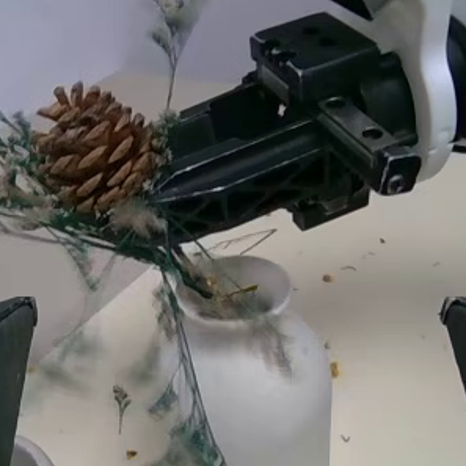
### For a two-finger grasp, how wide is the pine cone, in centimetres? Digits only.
3.8

